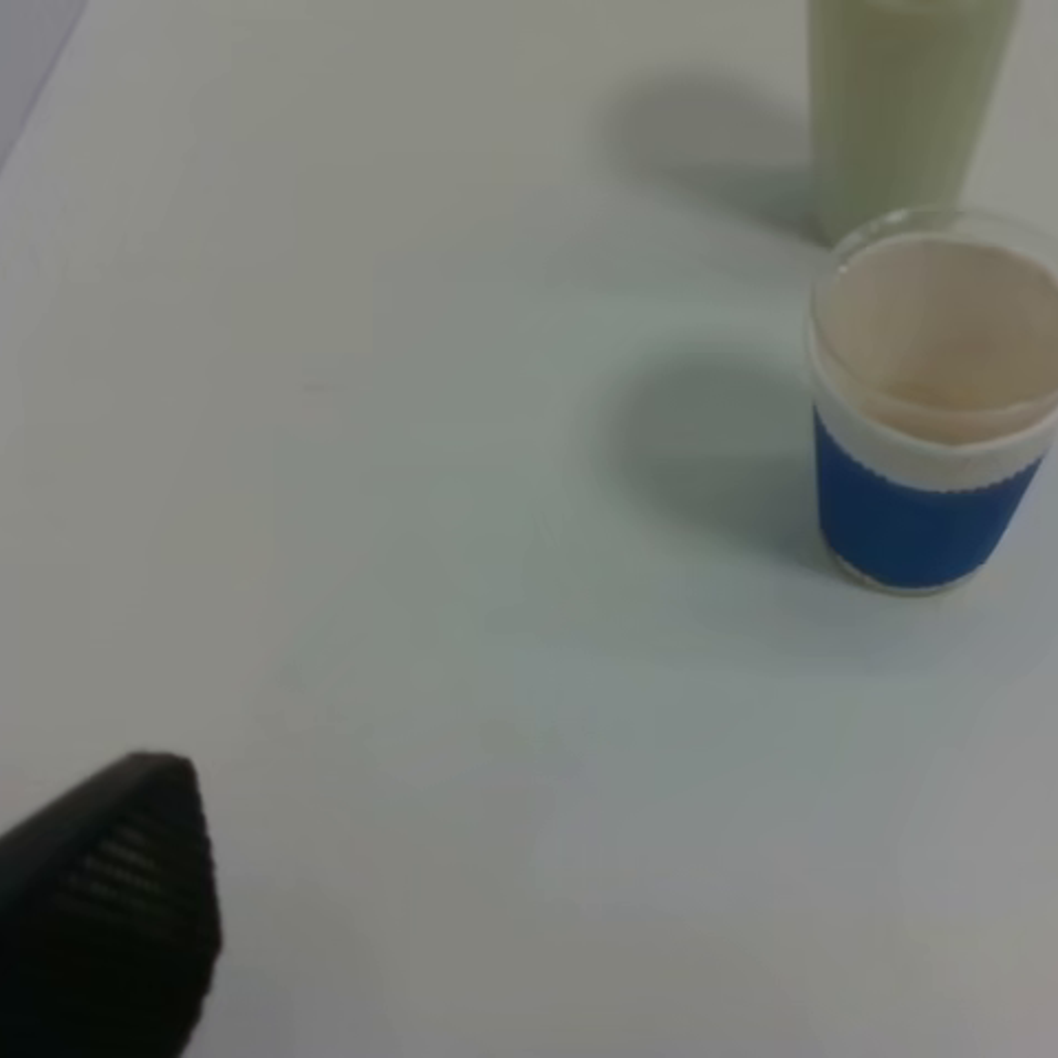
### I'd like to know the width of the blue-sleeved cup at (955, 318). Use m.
About 0.068 m

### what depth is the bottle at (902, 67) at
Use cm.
About 41.0 cm

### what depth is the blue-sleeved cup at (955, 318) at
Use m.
About 0.378 m

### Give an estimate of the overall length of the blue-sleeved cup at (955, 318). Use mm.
About 111 mm

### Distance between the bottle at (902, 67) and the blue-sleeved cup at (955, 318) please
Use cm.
About 8.8 cm

